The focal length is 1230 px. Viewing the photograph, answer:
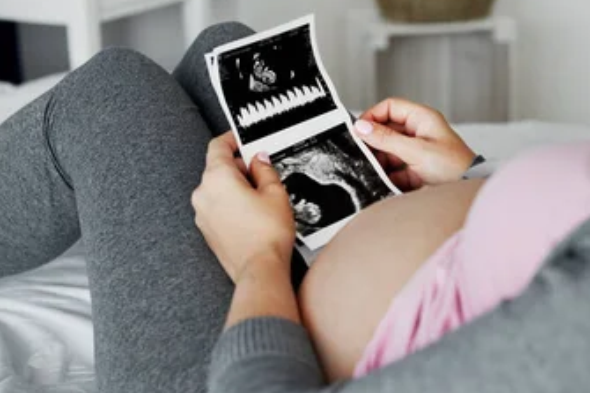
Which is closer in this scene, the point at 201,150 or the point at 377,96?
the point at 201,150

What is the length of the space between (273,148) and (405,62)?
82.0 inches

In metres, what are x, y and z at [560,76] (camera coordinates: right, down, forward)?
(0.72, -0.32, 3.30)

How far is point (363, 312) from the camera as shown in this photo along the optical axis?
0.87 meters

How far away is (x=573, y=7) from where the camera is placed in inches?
127

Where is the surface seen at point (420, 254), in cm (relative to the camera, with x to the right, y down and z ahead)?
(9, 4, 88)

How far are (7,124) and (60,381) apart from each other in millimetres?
257

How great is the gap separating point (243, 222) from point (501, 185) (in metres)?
0.26

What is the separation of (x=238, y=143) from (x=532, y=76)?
7.75 ft

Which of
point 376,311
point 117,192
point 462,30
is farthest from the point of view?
point 462,30

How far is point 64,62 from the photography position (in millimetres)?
2929

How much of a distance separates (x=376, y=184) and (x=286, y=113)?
0.34 ft

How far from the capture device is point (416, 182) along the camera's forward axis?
1.18m

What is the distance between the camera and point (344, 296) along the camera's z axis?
88 cm

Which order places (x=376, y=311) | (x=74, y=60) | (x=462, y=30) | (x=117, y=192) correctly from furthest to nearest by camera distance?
(x=462, y=30), (x=74, y=60), (x=117, y=192), (x=376, y=311)

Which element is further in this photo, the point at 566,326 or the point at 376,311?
the point at 376,311

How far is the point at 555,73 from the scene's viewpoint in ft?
10.8

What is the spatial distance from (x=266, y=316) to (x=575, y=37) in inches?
102

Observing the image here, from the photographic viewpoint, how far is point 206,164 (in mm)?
1050

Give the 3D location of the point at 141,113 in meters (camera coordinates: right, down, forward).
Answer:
(-0.14, -0.07, 1.12)

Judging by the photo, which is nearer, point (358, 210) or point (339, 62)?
point (358, 210)

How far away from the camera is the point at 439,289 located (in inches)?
31.7

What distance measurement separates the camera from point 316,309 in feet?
2.94
